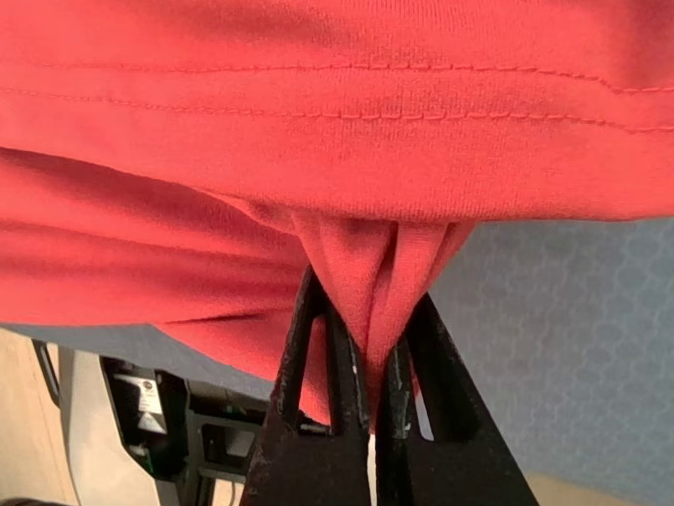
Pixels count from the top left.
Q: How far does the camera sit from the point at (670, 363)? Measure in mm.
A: ~148 mm
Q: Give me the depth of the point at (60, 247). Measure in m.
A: ~0.149 m
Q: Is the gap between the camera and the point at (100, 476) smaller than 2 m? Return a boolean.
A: true
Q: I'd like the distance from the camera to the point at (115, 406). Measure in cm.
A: ~75.9 cm
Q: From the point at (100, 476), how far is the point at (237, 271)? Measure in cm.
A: ~80.7 cm
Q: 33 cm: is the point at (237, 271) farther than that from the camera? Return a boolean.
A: false
